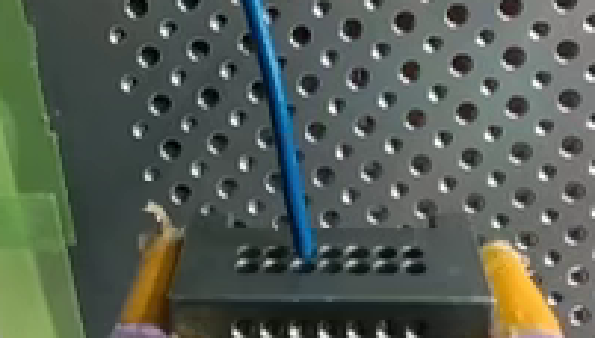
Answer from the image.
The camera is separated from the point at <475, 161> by thirty-five centimetres.
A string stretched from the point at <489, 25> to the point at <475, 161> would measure six centimetres.
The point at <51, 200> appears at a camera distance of thirty-six centimetres.
